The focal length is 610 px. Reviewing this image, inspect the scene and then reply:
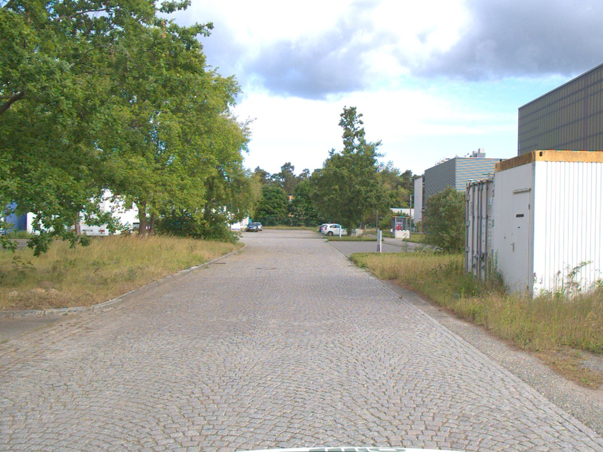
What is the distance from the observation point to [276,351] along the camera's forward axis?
769cm

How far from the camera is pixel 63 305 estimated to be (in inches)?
437

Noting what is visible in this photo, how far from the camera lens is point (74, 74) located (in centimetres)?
1144

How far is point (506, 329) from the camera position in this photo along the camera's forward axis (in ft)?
28.6

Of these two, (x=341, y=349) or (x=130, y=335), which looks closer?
(x=341, y=349)

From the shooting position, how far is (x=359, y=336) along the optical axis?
866 cm

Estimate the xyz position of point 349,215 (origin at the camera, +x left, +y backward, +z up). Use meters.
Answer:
(-5.18, -65.78, 1.12)

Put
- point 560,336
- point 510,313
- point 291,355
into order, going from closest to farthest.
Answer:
1. point 291,355
2. point 560,336
3. point 510,313

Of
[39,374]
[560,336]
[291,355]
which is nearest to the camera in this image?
[39,374]

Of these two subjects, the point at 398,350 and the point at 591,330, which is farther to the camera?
the point at 591,330

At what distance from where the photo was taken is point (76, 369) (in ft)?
23.1

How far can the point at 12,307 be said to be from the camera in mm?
10687

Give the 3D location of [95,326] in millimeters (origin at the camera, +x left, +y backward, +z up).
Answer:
(3325, -9969, -1550)

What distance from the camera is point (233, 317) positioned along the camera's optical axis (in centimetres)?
1069

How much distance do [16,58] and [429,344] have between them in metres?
7.02

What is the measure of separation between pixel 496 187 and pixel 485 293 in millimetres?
2428

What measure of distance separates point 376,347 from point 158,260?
1421cm

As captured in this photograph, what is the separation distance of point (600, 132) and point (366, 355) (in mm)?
32268

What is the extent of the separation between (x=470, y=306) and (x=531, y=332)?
6.49 ft

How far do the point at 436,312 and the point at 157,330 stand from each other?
16.6 feet

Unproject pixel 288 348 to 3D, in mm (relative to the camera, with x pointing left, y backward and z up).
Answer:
(163, -7856, -1505)

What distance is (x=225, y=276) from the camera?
20.2m

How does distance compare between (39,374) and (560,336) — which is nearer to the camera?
(39,374)
